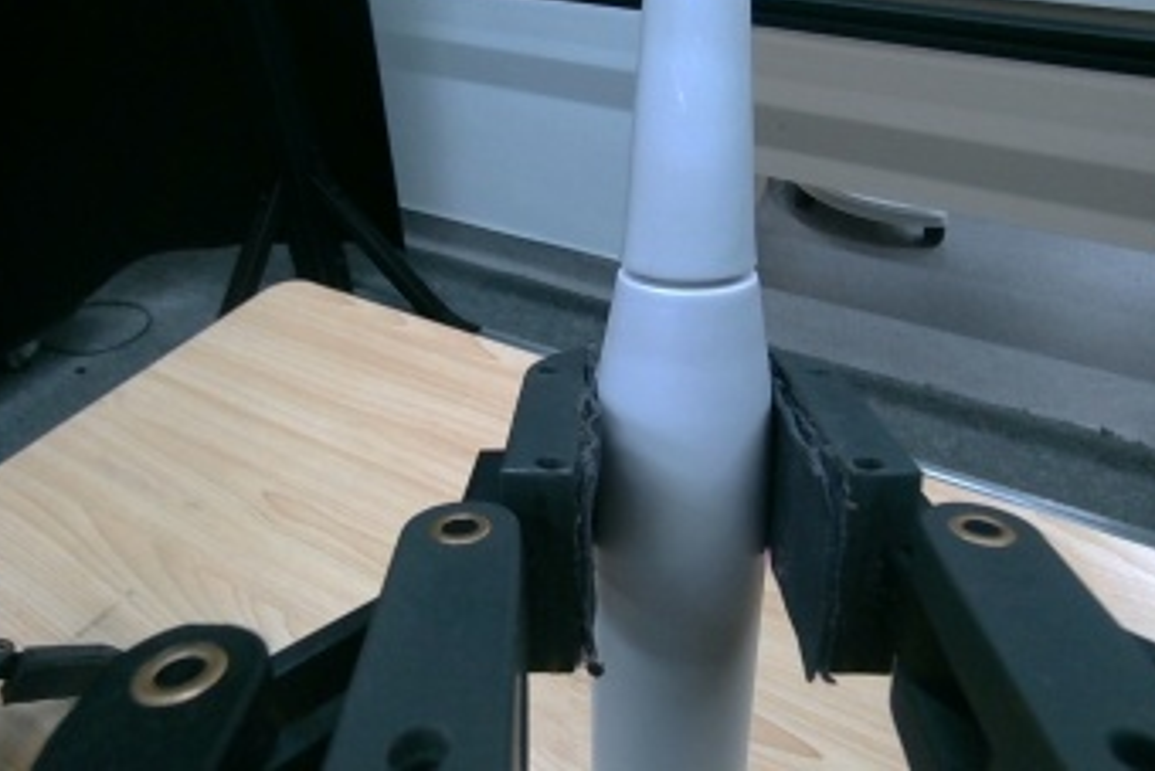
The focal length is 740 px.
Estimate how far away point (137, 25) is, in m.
1.319
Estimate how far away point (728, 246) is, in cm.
8.3
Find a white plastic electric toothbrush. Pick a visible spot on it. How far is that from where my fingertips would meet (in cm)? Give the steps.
Where the fingertips would meet: at (671, 406), depth ≈ 11.2 cm
White plastic electric toothbrush: at (681, 399), depth ≈ 8.6 cm
Forward = object depth - fingertip depth = 8.6 - 11.2 = -2.6 cm
Right of the fingertips ≈ -0.1 cm
Down from the fingertips ≈ -0.2 cm
Distance = √(forward² + right² + down²) = √((-2.6)² + (-0.1)² + (-0.2)²) = 2.6 cm
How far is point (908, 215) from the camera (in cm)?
168.4
